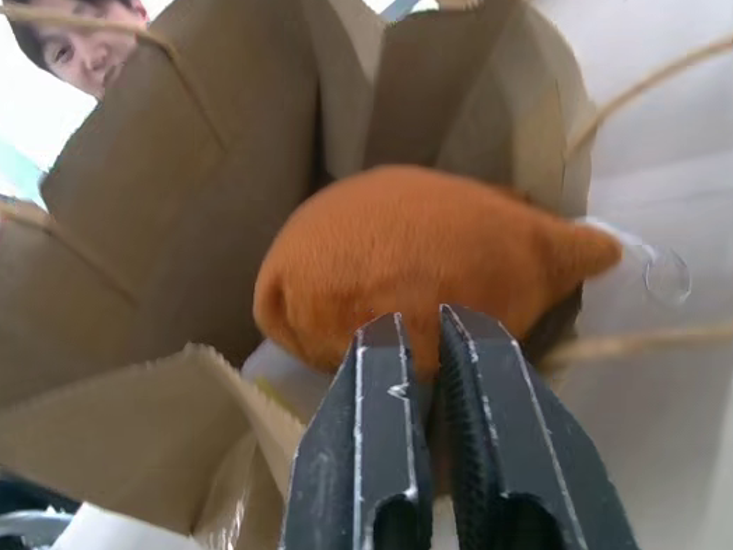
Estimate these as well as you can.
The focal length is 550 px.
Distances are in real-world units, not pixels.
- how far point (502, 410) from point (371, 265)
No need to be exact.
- About 0.07 meters.
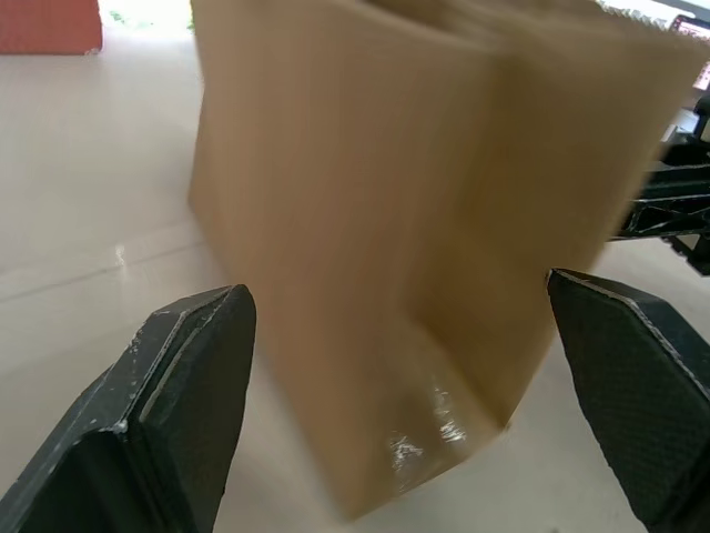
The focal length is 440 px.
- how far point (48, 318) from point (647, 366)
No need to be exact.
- About 0.20 meters.
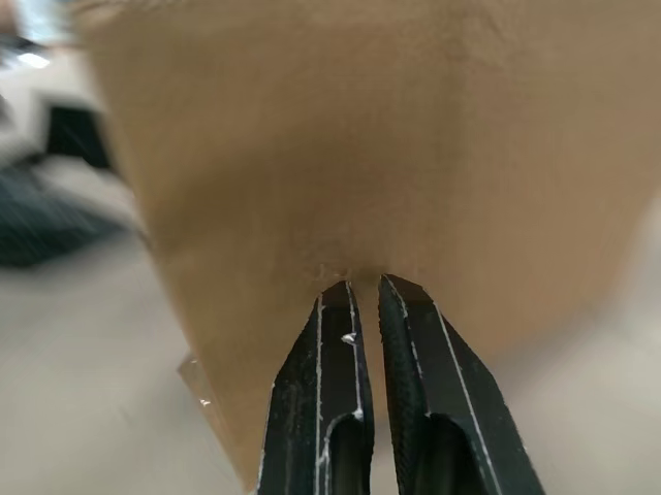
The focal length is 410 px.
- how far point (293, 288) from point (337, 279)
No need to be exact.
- About 0.01 meters.
